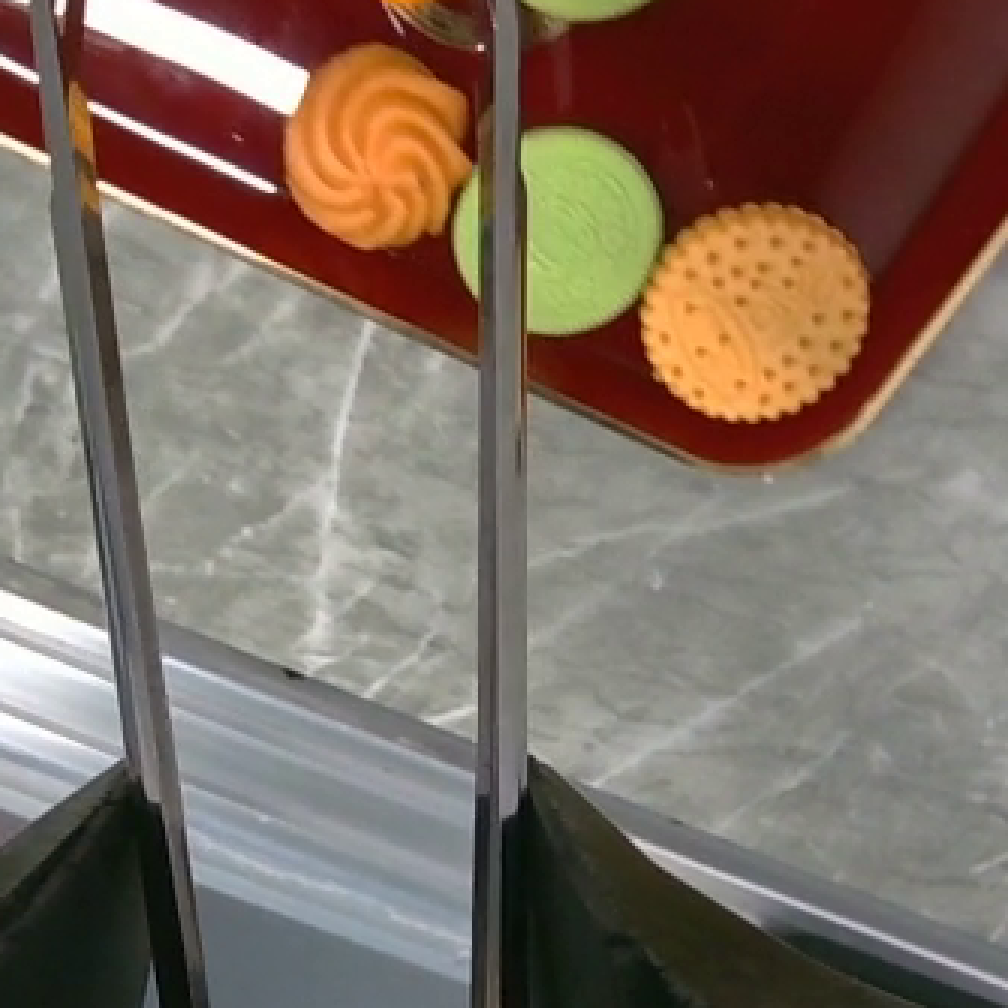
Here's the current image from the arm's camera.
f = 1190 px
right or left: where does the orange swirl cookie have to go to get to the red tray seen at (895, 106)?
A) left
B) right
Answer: B
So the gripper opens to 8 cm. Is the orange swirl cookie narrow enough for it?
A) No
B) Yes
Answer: B
